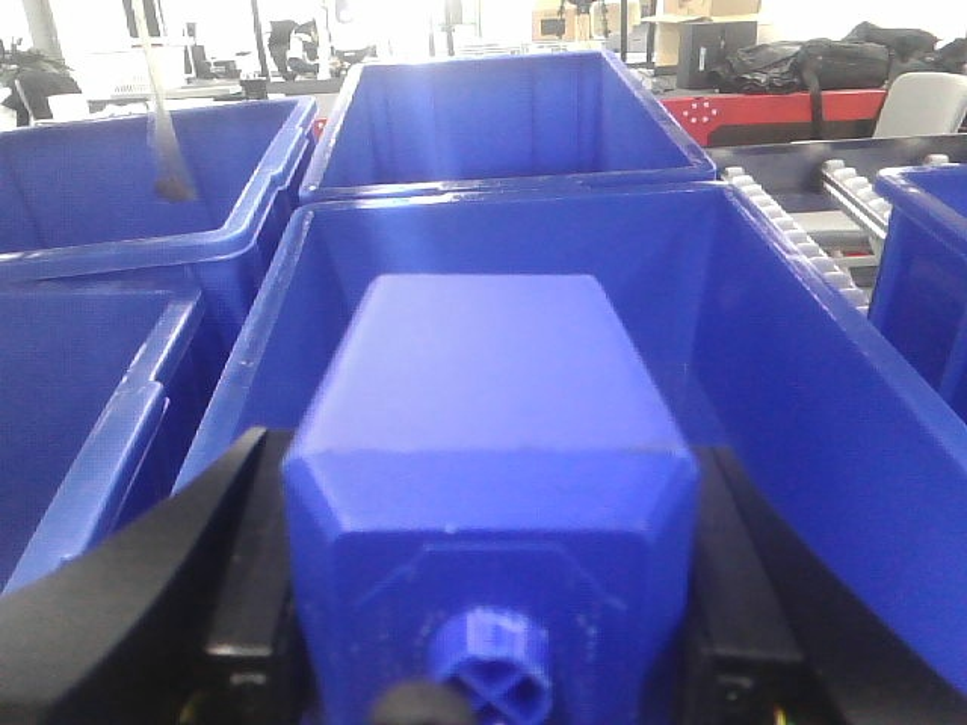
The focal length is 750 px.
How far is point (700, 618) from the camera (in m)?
0.076
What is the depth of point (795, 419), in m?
0.469
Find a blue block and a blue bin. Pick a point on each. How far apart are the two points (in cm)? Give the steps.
Blue block: pixel (488, 459), depth: about 7.5 cm
Blue bin: pixel (511, 121), depth: about 100.9 cm
Difference in the image plane: about 29.9 cm
Depth difference = 100.9 - 7.5 = 93.4 cm
Distance = sqrt(difference in the image plane^2 + depth difference^2) = sqrt(29.9^2 + 93.4^2) = 98.1 cm
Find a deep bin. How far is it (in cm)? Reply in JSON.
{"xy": [766, 369], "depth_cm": 51.0}
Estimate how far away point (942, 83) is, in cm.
212.7
